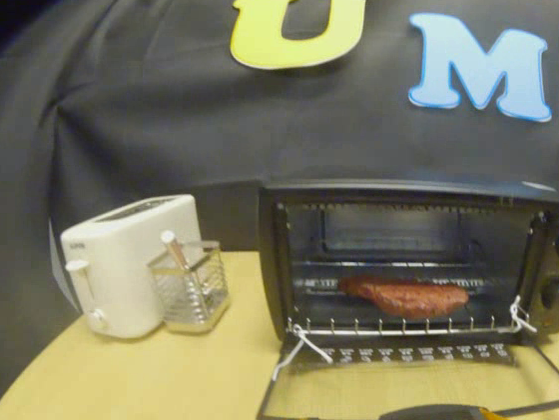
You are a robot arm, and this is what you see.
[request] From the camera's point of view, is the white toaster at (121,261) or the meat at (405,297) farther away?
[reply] white toaster
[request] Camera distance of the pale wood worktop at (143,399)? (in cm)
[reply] 29.3
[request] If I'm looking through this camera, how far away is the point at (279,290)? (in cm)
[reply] 33.6
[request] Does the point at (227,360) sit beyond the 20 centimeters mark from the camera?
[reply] Yes
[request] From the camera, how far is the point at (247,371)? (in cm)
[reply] 33.3
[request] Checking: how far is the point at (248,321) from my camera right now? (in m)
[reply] 0.450
